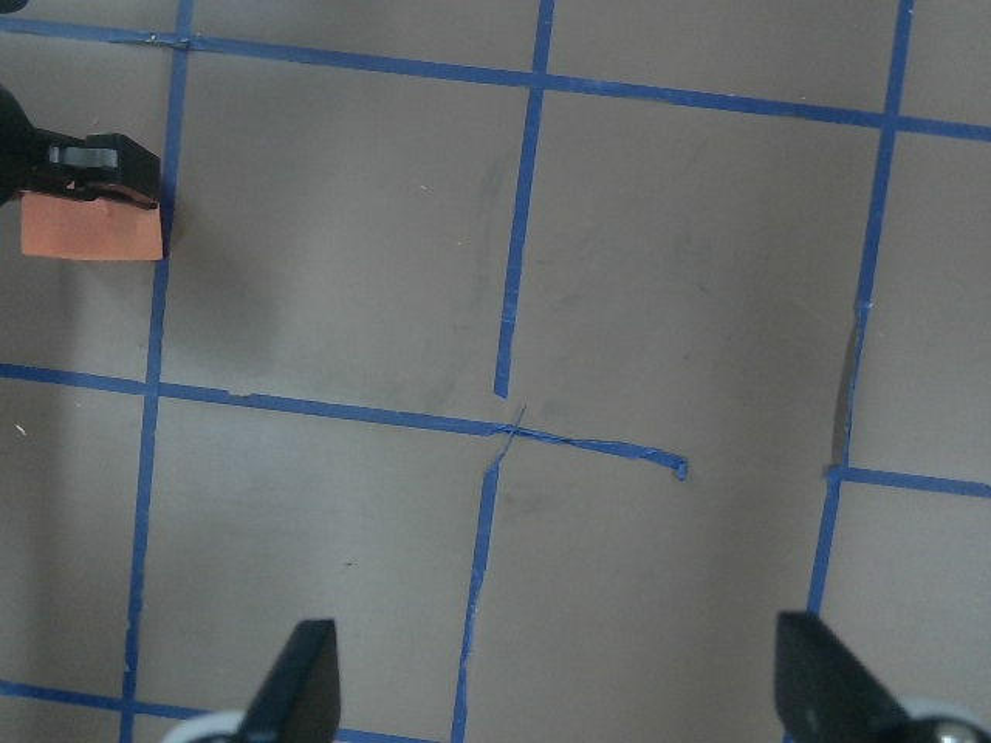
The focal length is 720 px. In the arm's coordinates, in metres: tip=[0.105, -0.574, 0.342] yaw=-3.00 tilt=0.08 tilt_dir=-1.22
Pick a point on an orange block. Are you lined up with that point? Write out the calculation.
Orange block: pixel (59, 228)
Going straight down, the gripper lands at: (529, 445)
Error right in the image ≈ -0.296 m
Error up in the image ≈ 0.152 m
Image right, in the arm's axes = (cos(yaw), sin(yaw)) = (cos(-3.00), sin(-3.00)) = (-0.990, -0.141)
Image up, in the arm's axes = (-sin(yaw), cos(yaw)) = (0.141, -0.990)
Move = error right × image right + error up × image up = -0.296 × (-0.990, -0.141) + 0.152 × (0.141, -0.990) = (0.314, -0.109) m
Target = tip + move = (0.105, -0.574) + (0.314, -0.109) = (0.419, -0.683) m
Distance to move = √(0.314² + (-0.109)²) = 0.332 m
Lined up (within 0.02 m)? 0.332 ≥ 0.02, so no
